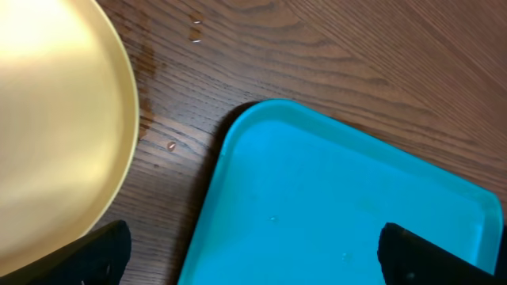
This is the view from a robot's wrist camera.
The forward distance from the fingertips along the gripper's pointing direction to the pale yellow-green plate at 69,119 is 0.074m.
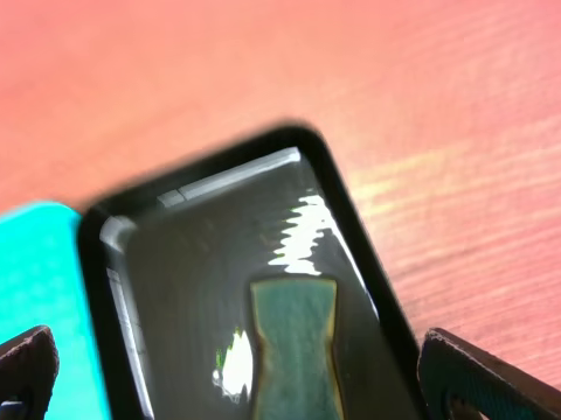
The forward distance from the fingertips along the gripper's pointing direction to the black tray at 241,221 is 0.191m.
